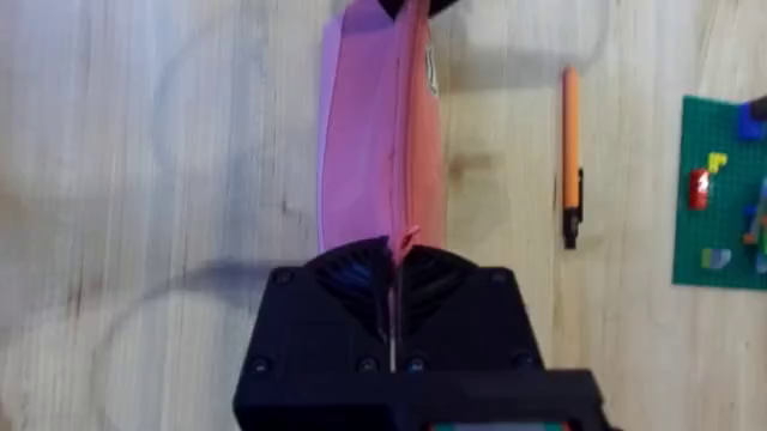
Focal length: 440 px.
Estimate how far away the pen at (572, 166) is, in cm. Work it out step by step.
Real size ≈ 14.5 cm
Opposite edges: (572, 67), (572, 248)
Apparent size = 248 − 67 = 181 px
Depth = focal length × real size ÷ apparent size = 440 × 14.5 ÷ 181 = 35.2 cm
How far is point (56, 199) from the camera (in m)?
0.28
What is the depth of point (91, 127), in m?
0.28
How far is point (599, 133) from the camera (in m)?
0.36
